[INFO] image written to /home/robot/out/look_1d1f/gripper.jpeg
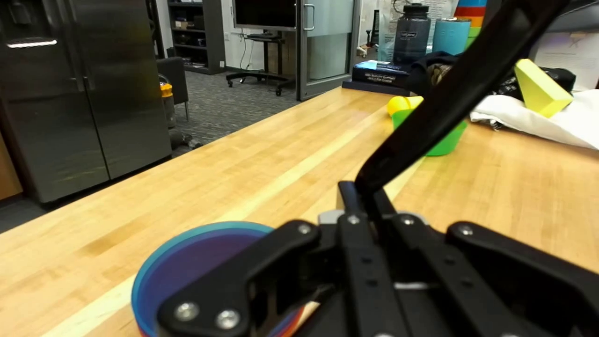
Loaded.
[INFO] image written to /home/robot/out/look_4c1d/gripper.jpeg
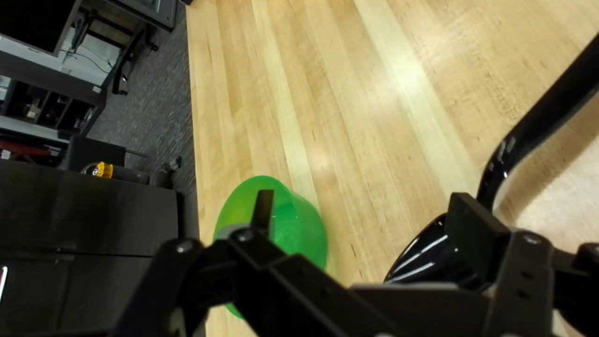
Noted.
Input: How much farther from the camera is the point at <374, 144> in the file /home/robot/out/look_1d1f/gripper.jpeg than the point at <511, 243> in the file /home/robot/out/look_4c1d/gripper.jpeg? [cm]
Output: 49.6 centimeters
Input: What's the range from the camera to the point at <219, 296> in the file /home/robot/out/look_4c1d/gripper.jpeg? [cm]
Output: approx. 11.3 centimeters
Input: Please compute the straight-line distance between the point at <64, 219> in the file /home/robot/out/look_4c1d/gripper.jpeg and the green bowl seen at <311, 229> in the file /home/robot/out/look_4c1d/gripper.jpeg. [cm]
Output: approx. 226.6 centimeters
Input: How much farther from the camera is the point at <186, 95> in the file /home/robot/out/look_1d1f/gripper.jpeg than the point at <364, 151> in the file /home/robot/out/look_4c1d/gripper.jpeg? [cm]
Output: 318.3 centimeters
